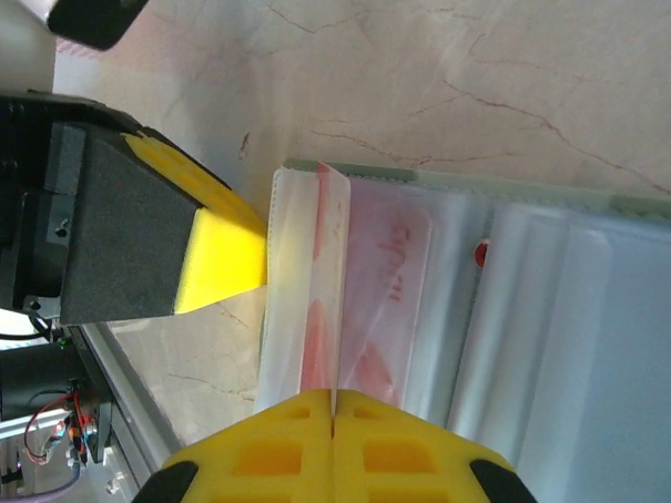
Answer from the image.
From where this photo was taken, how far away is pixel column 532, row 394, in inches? ~3.6 inches
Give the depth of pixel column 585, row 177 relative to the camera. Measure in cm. ~8.2 centimetres
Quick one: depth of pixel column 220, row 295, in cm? ~14.1 centimetres
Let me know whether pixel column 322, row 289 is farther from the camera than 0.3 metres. no
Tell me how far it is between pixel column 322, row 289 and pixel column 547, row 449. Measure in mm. ~76 millimetres
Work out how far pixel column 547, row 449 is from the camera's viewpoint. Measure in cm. ~9.0 centimetres
